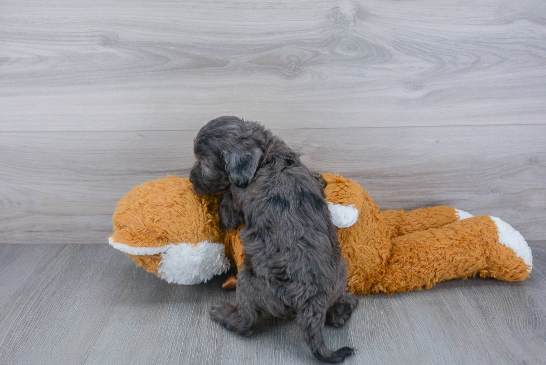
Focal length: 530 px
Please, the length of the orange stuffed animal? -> 60.0 cm
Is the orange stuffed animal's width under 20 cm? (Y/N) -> Y
